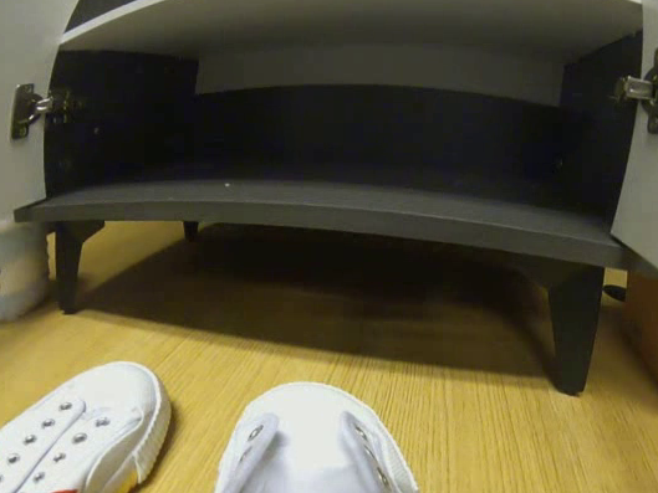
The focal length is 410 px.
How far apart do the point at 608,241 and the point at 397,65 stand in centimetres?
35.2

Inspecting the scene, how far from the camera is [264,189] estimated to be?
0.865ft

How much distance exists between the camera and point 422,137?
0.44 meters

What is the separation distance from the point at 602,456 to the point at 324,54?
52.7 centimetres

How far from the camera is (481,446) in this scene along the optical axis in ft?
0.59

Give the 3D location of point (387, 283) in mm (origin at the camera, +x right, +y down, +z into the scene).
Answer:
(57, 41, 385)

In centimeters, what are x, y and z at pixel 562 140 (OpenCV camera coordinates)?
(24.5, -14.6, 37.0)

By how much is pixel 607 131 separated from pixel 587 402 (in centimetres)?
24.9

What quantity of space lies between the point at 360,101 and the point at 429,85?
0.274ft

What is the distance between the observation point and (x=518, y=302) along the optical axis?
34.8cm

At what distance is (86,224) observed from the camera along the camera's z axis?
0.31 meters

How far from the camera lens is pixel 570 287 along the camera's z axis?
222 millimetres

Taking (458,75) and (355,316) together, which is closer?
(355,316)

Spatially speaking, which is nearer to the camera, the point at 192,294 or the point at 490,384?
the point at 490,384

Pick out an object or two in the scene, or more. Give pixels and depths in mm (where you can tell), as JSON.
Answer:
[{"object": "white shoe", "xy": [304, 492]}, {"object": "wooden floor", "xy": [603, 484], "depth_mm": 137}]

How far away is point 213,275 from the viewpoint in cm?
40.7

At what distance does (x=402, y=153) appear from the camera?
17.76 inches

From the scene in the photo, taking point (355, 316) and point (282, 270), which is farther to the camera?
point (282, 270)
